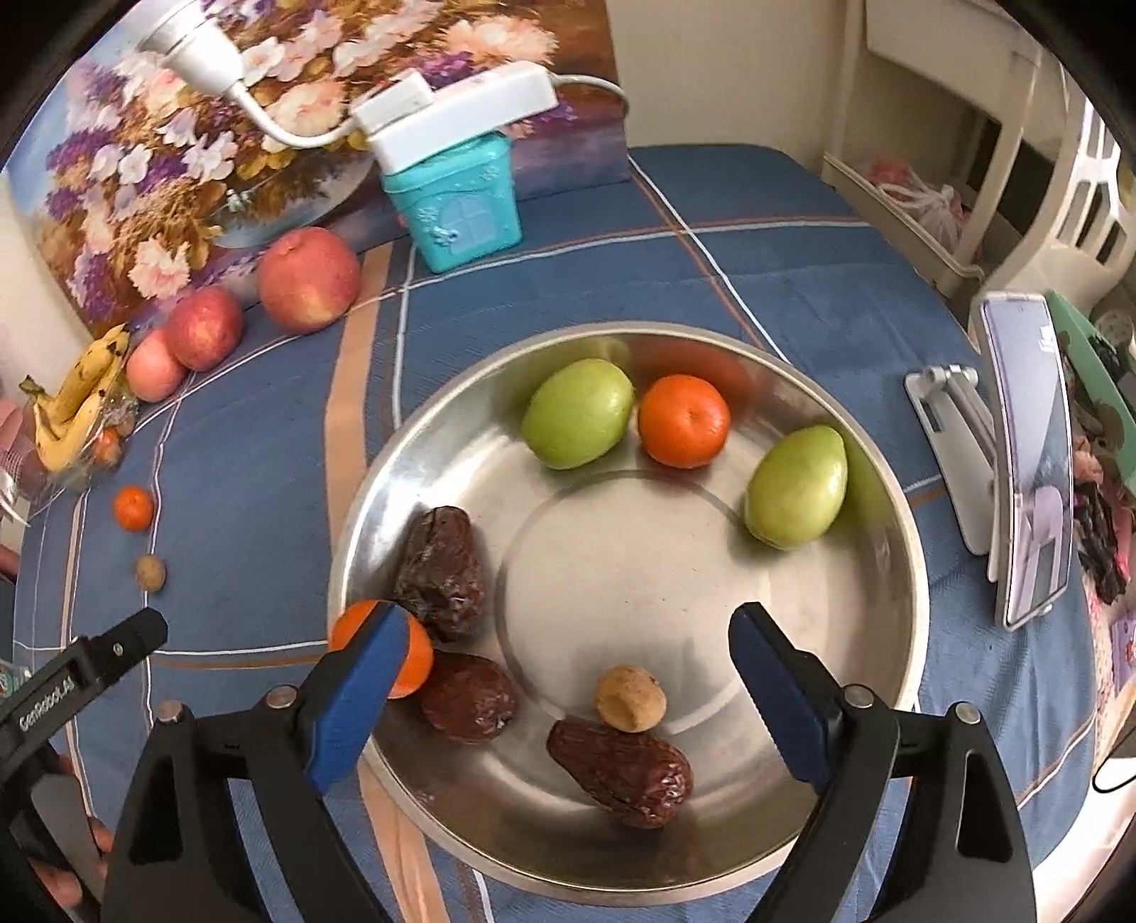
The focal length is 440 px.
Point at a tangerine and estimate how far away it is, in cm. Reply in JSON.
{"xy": [683, 422], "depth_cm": 16.5}
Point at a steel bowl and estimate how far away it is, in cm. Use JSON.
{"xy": [902, 525], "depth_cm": 13.2}
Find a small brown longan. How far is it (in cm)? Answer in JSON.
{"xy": [629, 698], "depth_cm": 13.3}
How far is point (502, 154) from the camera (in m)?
0.21
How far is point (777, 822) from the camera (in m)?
0.11
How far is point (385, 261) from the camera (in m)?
0.29
